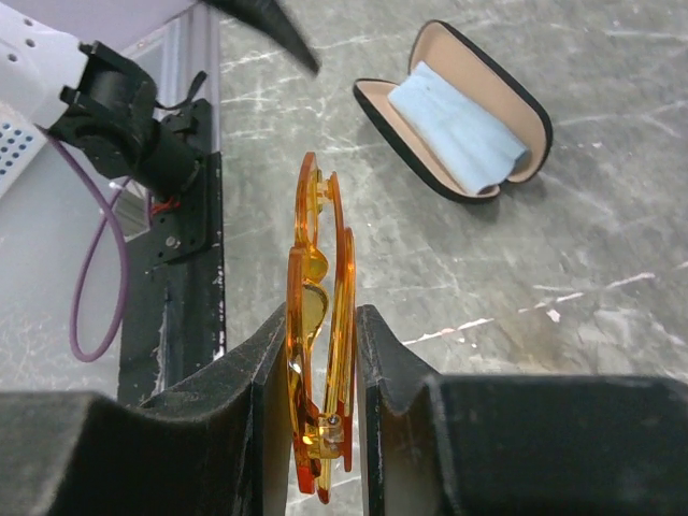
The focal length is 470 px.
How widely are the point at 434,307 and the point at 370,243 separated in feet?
0.255

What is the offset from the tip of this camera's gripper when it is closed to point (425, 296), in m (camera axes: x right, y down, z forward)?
(0.063, 0.010, 0.189)

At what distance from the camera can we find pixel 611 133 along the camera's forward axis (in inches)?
12.77

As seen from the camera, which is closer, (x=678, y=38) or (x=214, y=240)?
(x=678, y=38)

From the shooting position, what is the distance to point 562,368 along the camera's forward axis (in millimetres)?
283

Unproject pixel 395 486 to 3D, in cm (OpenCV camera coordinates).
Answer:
(0.6, 2.8, 5.7)

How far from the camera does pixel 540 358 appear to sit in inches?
11.42

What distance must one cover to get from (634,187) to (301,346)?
277mm

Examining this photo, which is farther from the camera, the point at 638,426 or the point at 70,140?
the point at 70,140

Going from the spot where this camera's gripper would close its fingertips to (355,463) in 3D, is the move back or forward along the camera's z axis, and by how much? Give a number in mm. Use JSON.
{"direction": "forward", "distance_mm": 163}

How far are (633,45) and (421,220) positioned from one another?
0.203m

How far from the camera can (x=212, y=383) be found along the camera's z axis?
0.083 meters

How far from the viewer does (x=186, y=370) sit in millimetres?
405

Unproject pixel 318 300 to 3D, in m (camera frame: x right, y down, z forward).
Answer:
(-0.008, 0.013, 0.142)

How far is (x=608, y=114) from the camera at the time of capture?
33.0cm

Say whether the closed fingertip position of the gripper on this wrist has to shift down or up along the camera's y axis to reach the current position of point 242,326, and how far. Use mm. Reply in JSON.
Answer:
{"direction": "down", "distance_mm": 40}

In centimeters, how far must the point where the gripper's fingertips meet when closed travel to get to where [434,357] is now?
18.9

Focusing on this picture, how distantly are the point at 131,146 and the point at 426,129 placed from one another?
0.252 metres

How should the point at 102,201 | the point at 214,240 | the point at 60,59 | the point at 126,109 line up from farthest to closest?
the point at 102,201
the point at 214,240
the point at 126,109
the point at 60,59

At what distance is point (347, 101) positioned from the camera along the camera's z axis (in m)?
0.448

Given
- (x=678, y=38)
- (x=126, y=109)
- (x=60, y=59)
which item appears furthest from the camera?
(x=126, y=109)

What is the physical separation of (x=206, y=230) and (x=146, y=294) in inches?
3.43

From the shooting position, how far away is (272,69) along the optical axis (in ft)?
1.694

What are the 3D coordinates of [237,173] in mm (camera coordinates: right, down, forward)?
(-109, -86, 476)

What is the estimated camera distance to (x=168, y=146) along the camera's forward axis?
0.448 m

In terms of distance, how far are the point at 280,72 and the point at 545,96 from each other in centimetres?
28.2
